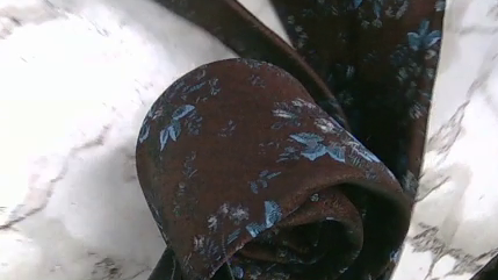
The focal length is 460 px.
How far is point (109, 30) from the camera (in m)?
0.17
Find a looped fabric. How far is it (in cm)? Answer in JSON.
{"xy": [279, 155], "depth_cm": 10.6}
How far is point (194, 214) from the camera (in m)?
0.11
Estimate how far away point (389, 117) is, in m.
0.17
